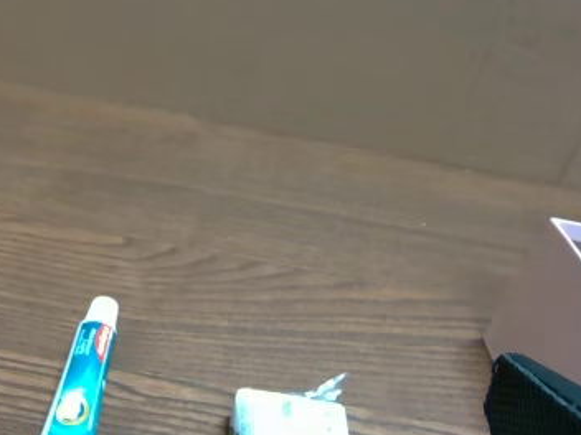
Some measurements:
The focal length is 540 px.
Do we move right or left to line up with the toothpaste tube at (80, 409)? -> Aligning the TCP with the toothpaste tube at (80, 409) requires a shift to the left.
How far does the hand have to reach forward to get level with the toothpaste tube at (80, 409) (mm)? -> Only counting the approach direction, the toothpaste tube at (80, 409) is forward of the fingertip plane by 109 mm.
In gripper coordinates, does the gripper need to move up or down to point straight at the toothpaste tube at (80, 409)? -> In the tool frame, the vertical direction toward the toothpaste tube at (80, 409) is down.
